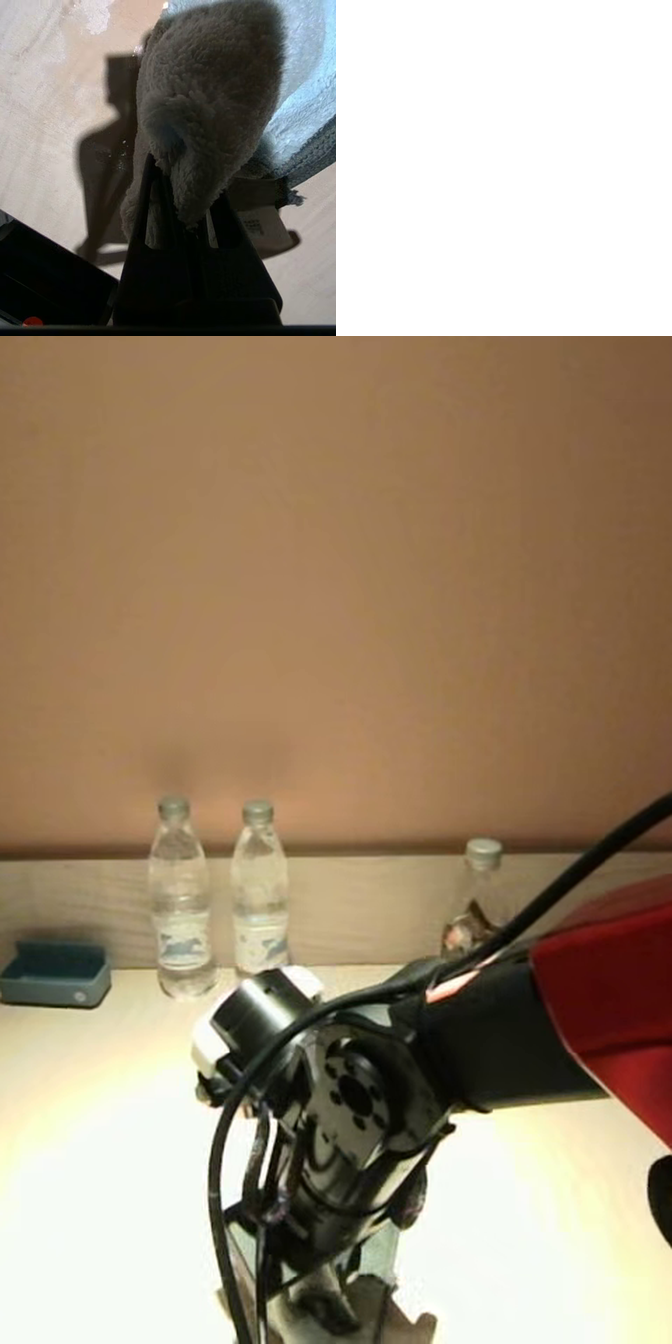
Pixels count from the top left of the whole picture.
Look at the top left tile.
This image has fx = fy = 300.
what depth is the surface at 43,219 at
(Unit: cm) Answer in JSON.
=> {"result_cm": 19.9}
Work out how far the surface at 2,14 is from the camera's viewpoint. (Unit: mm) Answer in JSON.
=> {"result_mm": 160}
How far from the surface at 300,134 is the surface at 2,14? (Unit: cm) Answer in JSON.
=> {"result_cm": 17.1}
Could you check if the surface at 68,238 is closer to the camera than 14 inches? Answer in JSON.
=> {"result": true}
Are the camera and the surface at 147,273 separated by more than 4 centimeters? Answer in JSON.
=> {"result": true}
